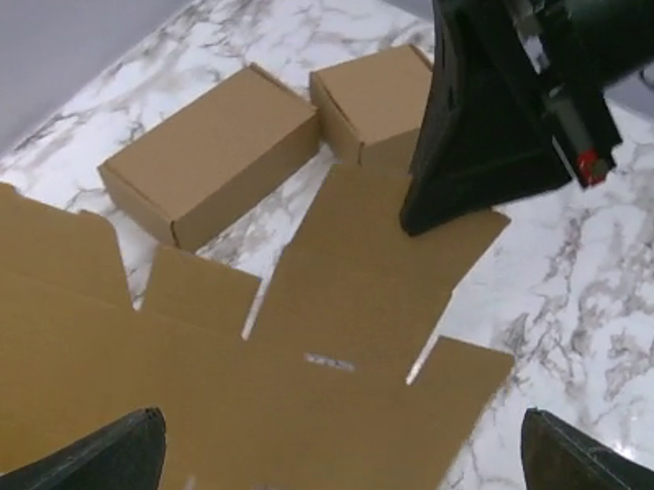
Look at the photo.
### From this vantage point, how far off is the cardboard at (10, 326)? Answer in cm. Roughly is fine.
around 32 centimetres

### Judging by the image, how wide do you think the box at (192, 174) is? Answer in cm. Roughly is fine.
around 11 centimetres

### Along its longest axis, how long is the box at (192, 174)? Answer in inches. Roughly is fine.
around 7 inches

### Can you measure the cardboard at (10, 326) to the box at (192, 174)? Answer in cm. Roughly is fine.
around 26 centimetres

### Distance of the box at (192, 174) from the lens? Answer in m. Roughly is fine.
around 0.55 metres

